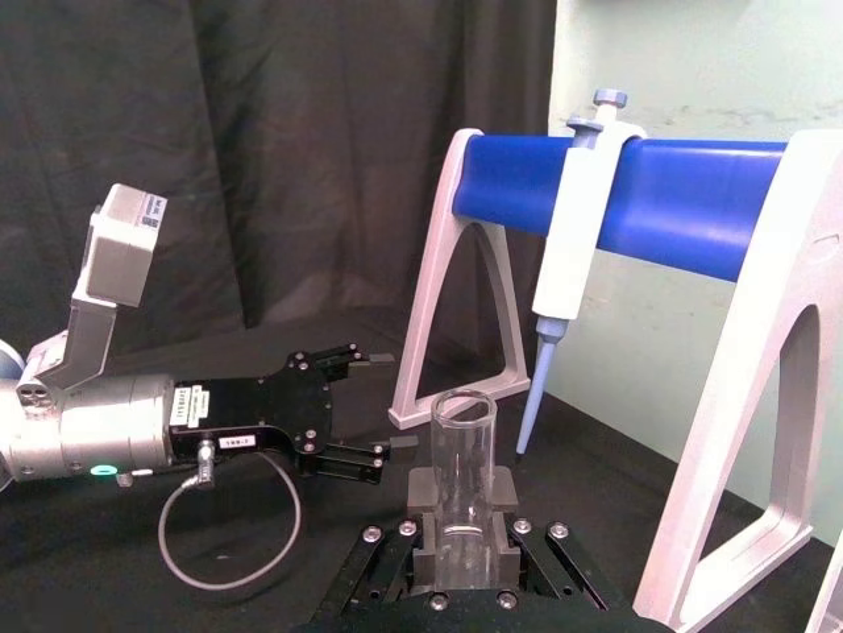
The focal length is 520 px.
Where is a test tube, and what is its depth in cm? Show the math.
Pixel: (464, 412)
Opposite edges: (438, 490), (492, 489)
Size in pixels = √((492 - 438)² + (490 - 489)²) = 54 px
True size ≈ 1.5 cm
Distance = focal length · true size / size in pixels = 520 · 1.5 / 54 = 14.4 cm
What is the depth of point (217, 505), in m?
0.41
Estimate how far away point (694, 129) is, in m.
0.66
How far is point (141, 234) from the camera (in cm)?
22.2
